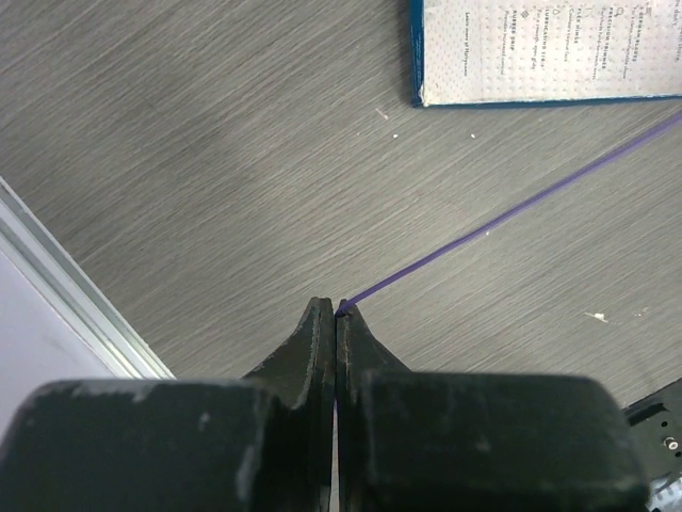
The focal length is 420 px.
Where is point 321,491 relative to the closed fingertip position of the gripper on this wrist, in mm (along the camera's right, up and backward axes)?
(-1, -27, 68)

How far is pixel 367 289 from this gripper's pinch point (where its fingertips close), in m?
0.18

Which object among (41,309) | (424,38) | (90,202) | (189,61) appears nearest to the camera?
(424,38)

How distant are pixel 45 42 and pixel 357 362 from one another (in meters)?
0.30

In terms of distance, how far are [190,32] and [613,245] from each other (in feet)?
1.13

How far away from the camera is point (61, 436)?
0.03m

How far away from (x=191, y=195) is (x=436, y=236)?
0.593 ft

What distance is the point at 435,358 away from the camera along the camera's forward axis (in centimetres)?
34.6

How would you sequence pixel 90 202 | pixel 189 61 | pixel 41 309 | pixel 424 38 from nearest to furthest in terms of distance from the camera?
1. pixel 424 38
2. pixel 189 61
3. pixel 90 202
4. pixel 41 309

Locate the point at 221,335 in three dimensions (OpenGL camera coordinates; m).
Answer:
(-0.094, -0.060, -0.327)

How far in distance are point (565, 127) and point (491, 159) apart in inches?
2.26

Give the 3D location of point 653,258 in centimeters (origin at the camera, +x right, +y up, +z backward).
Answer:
(25.1, 0.0, -33.3)

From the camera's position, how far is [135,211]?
0.29 meters

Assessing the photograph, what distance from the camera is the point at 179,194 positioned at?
0.963 ft

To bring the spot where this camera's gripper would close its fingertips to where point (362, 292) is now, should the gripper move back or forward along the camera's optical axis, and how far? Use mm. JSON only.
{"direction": "forward", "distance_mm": 175}

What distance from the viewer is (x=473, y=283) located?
0.33 m

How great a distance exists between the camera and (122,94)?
0.27 m

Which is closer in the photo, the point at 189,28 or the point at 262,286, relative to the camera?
the point at 189,28

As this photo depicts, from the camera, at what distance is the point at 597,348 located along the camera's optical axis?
0.35m

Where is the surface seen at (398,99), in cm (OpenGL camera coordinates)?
(3.8, 10.8, -28.5)

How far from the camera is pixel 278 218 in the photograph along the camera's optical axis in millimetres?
303

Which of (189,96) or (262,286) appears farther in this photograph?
(262,286)

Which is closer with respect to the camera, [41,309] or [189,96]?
[189,96]

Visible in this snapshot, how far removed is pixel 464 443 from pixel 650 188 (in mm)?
370

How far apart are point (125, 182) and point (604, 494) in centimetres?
31.8

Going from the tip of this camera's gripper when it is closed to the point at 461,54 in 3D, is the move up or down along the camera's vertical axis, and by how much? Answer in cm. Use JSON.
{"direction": "up", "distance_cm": 14.0}

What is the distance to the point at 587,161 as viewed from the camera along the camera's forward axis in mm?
307
